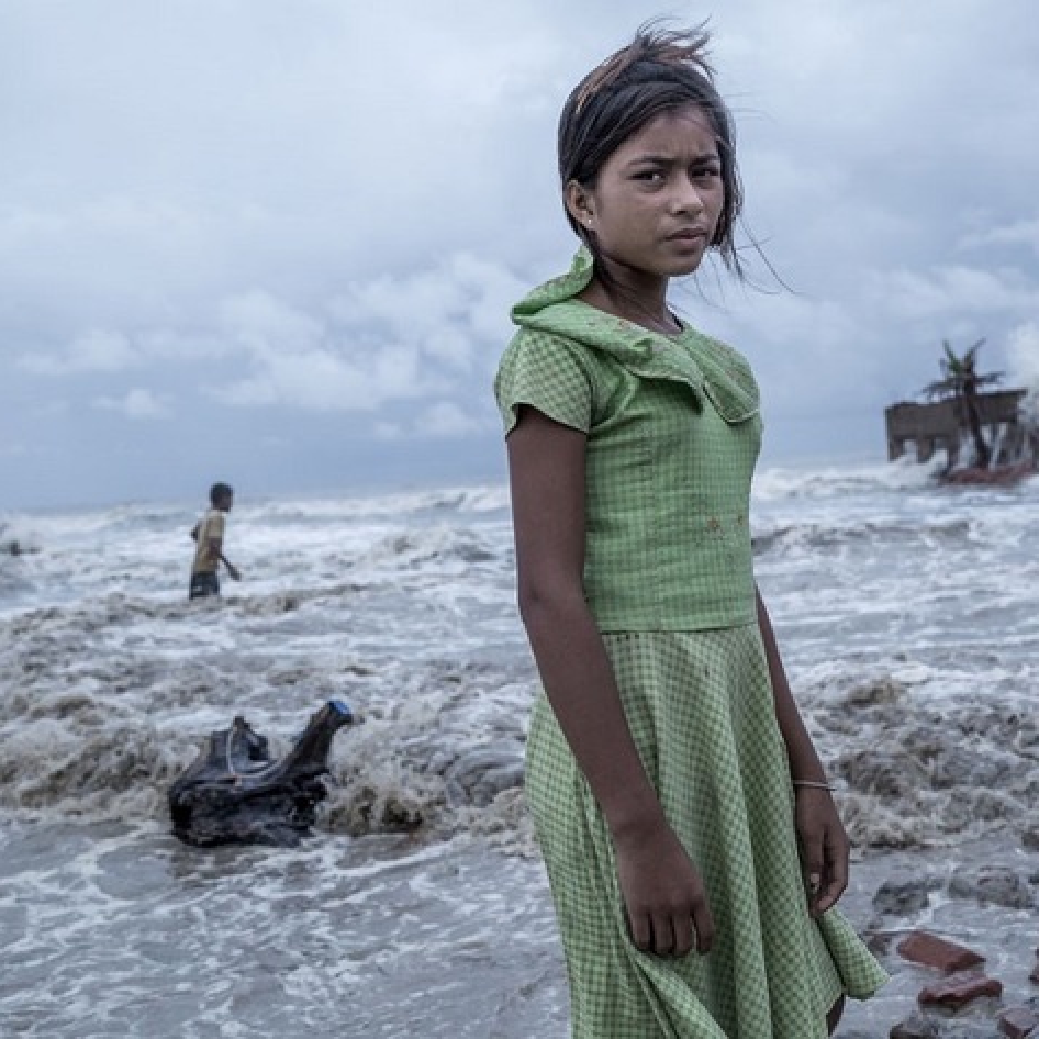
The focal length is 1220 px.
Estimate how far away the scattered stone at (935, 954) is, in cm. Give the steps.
Edges: (901, 937), (983, 965)
True span ≈ 20.5 cm
Apparent span = √((983 − 901)² + (965 − 937)²) = 87 px
Depth = focal length × true span / apparent span = 1220 × 20.5 / 87 = 287.5 cm
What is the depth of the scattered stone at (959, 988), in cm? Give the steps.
Edges: (917, 1002), (1000, 982)
True span ≈ 18.9 cm
Apparent span = √((1000 − 917)² + (1002 − 982)²) = 85 px
Depth = focal length × true span / apparent span = 1220 × 18.9 / 85 = 271.3 cm
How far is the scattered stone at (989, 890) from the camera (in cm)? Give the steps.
Edges: (949, 882), (1031, 896)
True span ≈ 23.2 cm
Apparent span = √((1031 − 949)² + (896 − 882)²) = 83 px
Depth = focal length × true span / apparent span = 1220 × 23.2 / 83 = 341.0 cm
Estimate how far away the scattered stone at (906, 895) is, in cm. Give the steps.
Edges: (876, 890), (940, 887)
True span ≈ 18.1 cm
Apparent span = √((940 − 876)² + (890 − 887)²) = 64 px
Depth = focal length × true span / apparent span = 1220 × 18.1 / 64 = 345.0 cm
